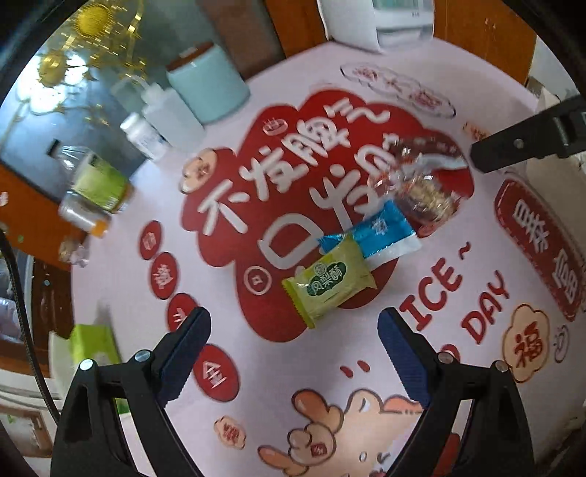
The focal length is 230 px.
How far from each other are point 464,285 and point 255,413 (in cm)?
22.6

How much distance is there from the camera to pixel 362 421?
0.472 feet

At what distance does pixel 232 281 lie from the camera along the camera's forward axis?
22.0cm

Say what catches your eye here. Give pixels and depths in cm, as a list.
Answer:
- green snack pack (328,280): 17.1 cm

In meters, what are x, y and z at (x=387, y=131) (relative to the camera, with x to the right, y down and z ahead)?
(0.120, -0.145, 0.235)

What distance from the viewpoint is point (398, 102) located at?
0.249m

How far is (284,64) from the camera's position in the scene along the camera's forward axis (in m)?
0.362

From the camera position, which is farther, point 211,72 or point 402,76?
point 402,76

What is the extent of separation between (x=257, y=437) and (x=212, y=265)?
187 millimetres

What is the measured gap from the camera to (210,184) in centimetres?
27.6

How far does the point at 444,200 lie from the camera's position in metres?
0.160

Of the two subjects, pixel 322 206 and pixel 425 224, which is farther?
pixel 322 206

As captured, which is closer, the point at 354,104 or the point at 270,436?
the point at 270,436

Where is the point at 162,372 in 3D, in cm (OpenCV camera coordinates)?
(-4.8, 4.6, 6.4)

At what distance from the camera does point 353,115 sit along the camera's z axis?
0.257 metres

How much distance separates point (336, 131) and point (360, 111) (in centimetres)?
5.4

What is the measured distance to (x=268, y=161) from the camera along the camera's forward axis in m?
0.262

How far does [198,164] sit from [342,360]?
31.4 centimetres
